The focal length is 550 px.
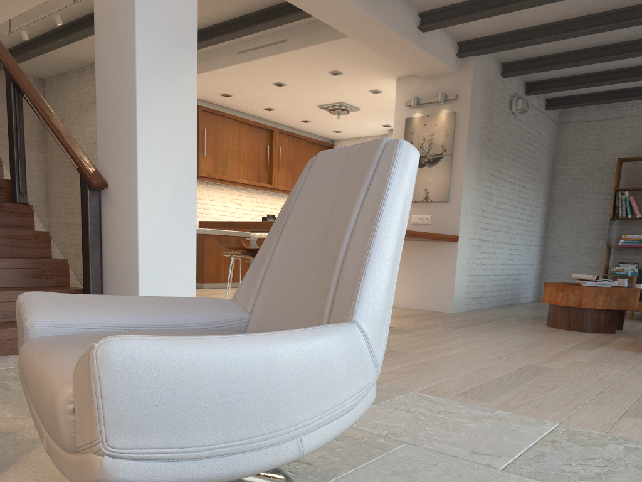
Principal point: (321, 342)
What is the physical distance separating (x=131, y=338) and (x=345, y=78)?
22.5 feet

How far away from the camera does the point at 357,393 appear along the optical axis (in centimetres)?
127

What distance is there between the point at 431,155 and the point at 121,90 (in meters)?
4.17

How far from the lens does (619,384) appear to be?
3.13 metres

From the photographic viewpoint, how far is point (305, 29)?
19.2 feet

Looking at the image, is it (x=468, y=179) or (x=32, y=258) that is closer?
(x=32, y=258)

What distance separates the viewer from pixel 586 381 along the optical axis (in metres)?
3.18

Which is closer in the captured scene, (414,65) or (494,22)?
(494,22)

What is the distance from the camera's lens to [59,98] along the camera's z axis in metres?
8.01

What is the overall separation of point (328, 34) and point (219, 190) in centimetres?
403

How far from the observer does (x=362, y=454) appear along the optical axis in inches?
73.7

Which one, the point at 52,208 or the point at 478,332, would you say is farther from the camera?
the point at 478,332

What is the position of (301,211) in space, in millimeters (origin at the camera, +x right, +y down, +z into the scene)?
(-61, -409, 1699)

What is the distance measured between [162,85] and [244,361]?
9.68 ft

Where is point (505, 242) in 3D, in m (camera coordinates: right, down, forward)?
(2.57, -1.40, 7.63)

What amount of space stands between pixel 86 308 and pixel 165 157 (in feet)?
6.88

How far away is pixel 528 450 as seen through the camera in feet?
6.52

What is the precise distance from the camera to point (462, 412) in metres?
2.44

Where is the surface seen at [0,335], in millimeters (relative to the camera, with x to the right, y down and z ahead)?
(-1832, -43, 3123)

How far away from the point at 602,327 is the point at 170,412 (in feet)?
17.5

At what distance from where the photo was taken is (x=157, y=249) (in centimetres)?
345

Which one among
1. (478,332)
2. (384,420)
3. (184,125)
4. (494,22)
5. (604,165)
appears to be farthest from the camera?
(604,165)

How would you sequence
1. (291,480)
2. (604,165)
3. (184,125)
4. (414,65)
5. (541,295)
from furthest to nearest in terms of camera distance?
(541,295), (604,165), (414,65), (184,125), (291,480)
